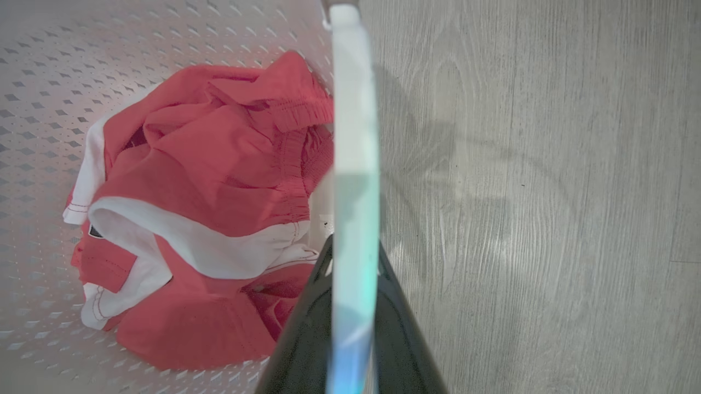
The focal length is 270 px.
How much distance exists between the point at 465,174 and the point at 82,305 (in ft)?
1.244

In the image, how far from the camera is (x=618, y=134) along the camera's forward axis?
274 mm

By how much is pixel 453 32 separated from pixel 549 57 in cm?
10.6

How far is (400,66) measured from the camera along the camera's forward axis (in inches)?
12.08

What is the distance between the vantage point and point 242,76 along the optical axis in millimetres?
189

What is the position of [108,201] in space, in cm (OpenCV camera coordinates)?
(-13.1, 0.4, 14.3)

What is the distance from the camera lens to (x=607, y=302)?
10.94 inches

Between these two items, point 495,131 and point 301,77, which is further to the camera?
point 495,131

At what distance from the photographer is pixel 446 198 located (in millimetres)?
301

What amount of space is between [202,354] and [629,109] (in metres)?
0.454

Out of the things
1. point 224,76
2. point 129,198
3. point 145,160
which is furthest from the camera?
point 224,76

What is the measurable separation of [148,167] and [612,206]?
1.370 feet

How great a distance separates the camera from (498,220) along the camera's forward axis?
29.3cm

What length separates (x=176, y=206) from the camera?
15.9cm

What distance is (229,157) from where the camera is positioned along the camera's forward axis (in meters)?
0.182

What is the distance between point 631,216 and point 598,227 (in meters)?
0.035

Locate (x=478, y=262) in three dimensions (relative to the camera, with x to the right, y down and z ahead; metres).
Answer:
(0.143, 0.076, 0.297)

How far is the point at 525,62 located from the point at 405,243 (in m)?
0.237

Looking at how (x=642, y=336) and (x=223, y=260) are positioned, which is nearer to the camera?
(x=223, y=260)

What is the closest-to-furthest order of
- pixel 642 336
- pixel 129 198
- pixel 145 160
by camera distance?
1. pixel 129 198
2. pixel 145 160
3. pixel 642 336

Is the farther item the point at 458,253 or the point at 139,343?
the point at 458,253

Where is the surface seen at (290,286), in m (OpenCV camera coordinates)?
(-0.044, 0.069, 0.202)

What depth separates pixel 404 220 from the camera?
309mm
